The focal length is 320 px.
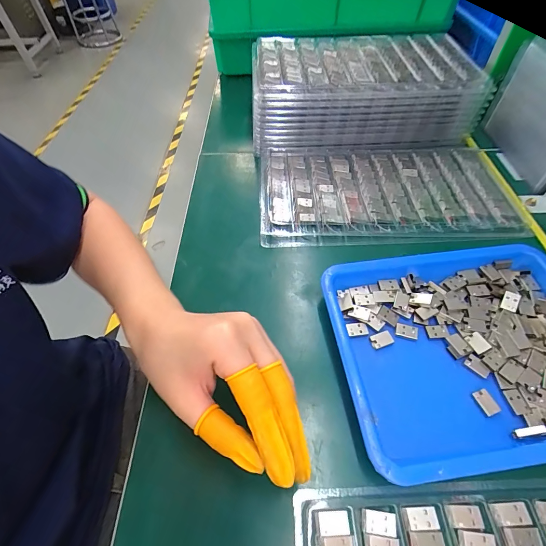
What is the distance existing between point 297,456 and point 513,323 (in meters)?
0.22

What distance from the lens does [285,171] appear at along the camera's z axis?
0.42 metres

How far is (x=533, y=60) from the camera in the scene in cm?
41.7

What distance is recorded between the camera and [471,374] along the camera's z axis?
10.07 inches

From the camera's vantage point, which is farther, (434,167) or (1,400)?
(434,167)

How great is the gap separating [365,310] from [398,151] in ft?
0.88

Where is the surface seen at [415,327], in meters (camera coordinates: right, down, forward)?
(0.124, 0.048, 0.279)

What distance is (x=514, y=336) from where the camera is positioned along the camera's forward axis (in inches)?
10.38

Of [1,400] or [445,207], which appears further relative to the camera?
[445,207]

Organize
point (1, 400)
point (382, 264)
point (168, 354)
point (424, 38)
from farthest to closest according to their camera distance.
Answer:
point (424, 38)
point (382, 264)
point (1, 400)
point (168, 354)

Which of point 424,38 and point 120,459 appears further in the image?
point 424,38

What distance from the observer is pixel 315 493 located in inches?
8.47

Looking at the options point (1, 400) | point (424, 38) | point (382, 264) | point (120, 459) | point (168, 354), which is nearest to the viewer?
point (168, 354)

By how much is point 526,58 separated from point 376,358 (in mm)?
450

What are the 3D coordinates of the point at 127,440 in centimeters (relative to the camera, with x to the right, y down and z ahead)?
(-15.7, 18.1, 34.6)

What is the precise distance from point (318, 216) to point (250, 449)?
26.3 cm

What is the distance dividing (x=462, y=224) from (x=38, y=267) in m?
0.41

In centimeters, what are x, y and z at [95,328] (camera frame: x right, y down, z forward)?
(-28.5, 8.9, 51.3)

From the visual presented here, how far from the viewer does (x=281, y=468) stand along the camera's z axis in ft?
0.55

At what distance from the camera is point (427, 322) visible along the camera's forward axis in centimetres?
28.1

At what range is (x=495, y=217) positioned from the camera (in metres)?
0.36

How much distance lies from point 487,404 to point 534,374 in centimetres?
4.6

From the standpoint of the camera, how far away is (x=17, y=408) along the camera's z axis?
0.23 meters
